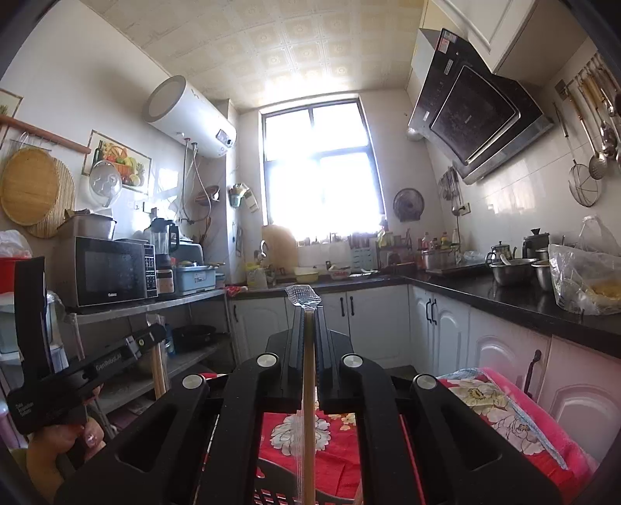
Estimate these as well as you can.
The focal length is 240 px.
Prompt: Which sits in front relative to the camera, point (255, 241) or point (214, 323)?
1. point (214, 323)
2. point (255, 241)
Response: 1. point (214, 323)

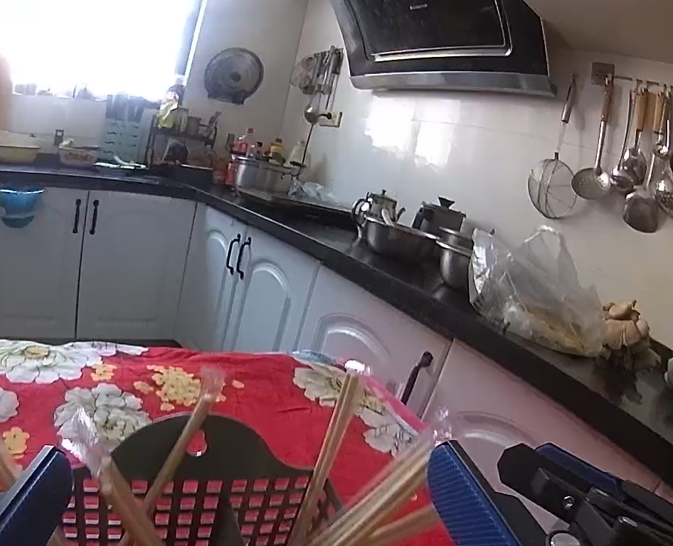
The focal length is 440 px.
Prompt: Which sits in front relative to the camera, point (338, 160) or point (265, 266)?
1. point (338, 160)
2. point (265, 266)
Response: 2. point (265, 266)

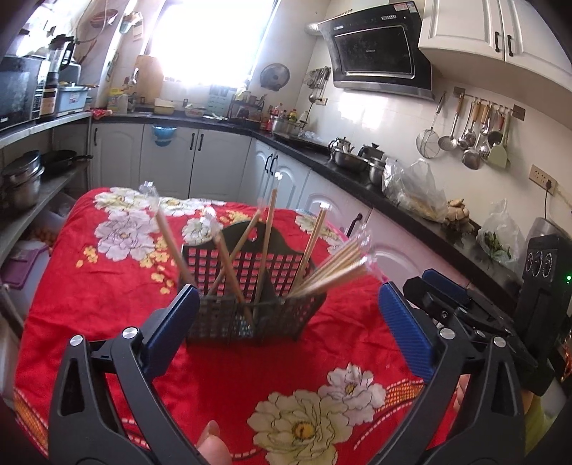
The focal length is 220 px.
Prompt: Which sits in front relative to the camera, point (426, 93) or point (358, 73)?
1. point (358, 73)
2. point (426, 93)
Response: 2. point (426, 93)

